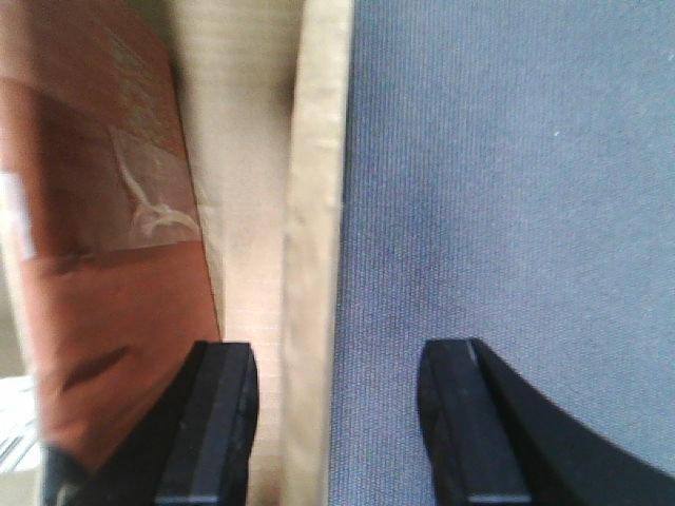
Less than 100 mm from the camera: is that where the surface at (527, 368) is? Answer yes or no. No
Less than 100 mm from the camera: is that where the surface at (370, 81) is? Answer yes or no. No
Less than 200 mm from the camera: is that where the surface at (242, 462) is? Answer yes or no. Yes
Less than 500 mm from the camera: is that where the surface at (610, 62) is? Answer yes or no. Yes
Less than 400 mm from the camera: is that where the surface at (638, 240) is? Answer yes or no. Yes
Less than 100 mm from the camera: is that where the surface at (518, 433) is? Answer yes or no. Yes
